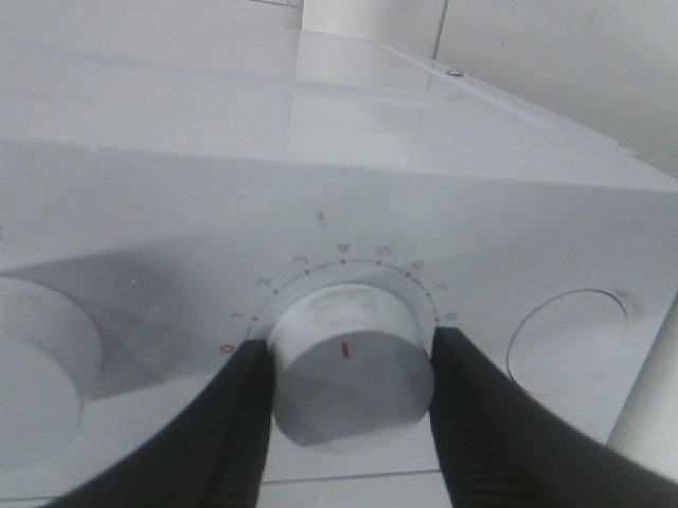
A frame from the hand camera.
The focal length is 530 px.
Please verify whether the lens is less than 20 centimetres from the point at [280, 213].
yes
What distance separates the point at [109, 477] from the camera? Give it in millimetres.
68
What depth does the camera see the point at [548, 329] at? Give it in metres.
0.141
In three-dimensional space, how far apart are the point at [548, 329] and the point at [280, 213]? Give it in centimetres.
8.0
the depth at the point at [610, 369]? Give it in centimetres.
15.2
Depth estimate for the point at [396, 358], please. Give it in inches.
4.3
